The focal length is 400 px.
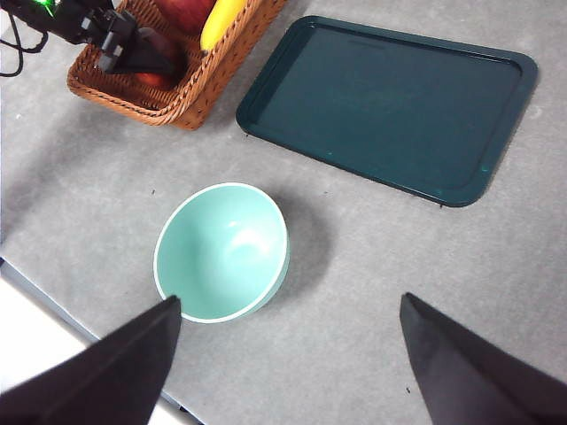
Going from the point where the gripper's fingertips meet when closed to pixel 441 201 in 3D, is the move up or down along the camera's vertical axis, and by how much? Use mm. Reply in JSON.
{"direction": "up", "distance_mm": 38}

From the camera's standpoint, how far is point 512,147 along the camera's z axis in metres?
0.34

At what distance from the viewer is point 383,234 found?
0.35 m

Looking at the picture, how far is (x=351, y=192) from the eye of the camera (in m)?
0.37

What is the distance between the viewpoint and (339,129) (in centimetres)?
40.1

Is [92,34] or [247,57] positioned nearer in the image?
[92,34]

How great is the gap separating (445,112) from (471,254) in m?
0.14

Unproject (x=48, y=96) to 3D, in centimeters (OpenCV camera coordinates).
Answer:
(-34.8, -16.5, 57.6)

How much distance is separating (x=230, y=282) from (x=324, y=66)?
0.829 ft

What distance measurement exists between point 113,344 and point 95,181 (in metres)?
0.44

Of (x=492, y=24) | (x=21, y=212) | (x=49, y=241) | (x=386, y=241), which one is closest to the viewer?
(x=386, y=241)

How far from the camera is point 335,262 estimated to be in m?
0.35

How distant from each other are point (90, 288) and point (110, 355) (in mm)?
379

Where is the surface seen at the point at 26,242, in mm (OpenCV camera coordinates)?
(-314, 37, 476)

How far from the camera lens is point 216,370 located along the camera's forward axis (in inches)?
13.65

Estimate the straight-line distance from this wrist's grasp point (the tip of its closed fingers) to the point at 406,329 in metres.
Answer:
0.03

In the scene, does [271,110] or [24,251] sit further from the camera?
[24,251]

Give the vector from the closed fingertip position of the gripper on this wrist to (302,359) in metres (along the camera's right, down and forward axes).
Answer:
(0.009, 0.092, 0.205)

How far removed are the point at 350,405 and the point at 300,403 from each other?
3.9 centimetres

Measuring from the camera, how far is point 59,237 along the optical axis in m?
0.46

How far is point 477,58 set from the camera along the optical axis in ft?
1.26

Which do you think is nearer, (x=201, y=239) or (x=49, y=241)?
(x=201, y=239)

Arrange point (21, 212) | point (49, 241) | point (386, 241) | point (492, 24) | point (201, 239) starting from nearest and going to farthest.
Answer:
1. point (386, 241)
2. point (201, 239)
3. point (492, 24)
4. point (49, 241)
5. point (21, 212)

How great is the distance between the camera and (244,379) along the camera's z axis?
1.103 feet

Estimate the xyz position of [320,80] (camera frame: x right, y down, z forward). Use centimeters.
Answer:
(3.2, -14.3, 43.4)

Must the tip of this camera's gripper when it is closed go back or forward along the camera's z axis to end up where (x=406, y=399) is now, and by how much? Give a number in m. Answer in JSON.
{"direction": "forward", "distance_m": 0.172}

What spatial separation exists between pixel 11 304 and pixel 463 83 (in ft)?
1.74
